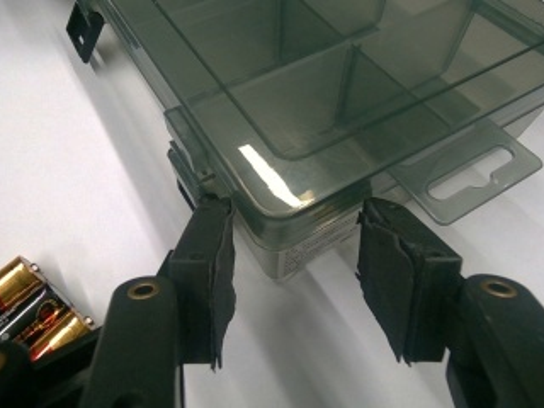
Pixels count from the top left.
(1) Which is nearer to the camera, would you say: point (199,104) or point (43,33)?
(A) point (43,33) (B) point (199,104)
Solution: (B)
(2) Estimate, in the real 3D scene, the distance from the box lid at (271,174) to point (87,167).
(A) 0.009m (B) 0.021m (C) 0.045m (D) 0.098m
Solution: (D)
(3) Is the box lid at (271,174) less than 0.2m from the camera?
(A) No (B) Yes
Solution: (B)
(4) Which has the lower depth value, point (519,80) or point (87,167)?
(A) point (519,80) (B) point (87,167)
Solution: (A)
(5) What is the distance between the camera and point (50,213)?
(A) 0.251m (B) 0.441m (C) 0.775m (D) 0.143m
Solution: (D)
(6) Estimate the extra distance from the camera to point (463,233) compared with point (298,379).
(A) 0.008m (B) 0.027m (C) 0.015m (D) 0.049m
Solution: (B)
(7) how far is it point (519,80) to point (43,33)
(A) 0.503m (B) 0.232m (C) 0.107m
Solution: (B)
